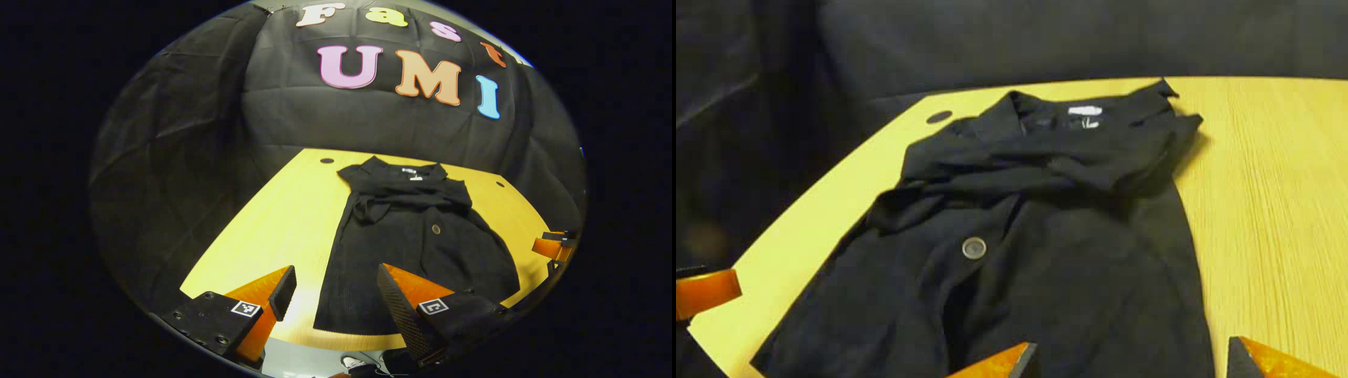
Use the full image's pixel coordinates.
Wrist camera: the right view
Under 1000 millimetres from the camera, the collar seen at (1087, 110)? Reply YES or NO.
YES.
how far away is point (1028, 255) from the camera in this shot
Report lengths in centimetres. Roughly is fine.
32 centimetres.
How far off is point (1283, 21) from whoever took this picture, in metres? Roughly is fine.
0.57 metres.
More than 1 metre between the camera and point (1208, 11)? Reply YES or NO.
NO.
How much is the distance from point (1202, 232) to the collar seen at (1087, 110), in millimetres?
332 millimetres.
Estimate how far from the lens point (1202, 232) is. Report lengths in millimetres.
294 millimetres.
